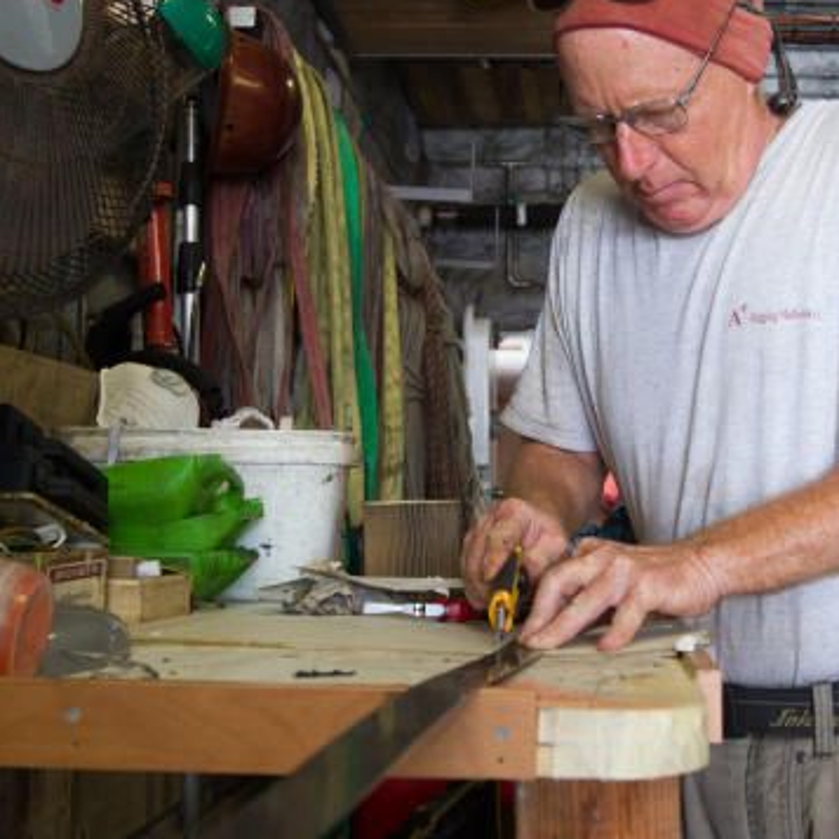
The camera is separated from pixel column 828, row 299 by one hundred sixty-two centimetres.
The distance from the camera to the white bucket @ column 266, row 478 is one hundred eighty-nine centimetres.
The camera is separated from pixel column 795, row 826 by one hundred fifty-three centimetres.
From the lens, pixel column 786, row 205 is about one hundred sixty-eight centimetres away.
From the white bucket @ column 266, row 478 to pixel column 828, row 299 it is seventy-three centimetres.
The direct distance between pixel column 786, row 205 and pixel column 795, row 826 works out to sixty-six centimetres.
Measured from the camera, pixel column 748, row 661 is one hundred fifty-nine centimetres away.
